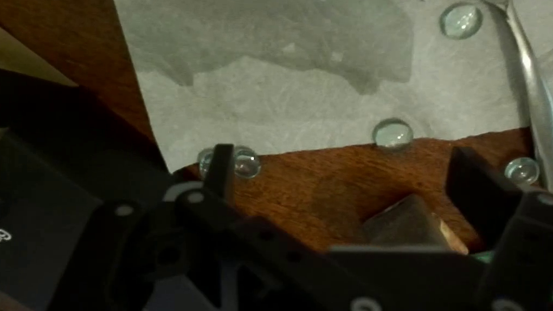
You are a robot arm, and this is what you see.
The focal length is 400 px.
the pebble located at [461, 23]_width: 2cm.
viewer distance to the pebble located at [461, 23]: 20cm.
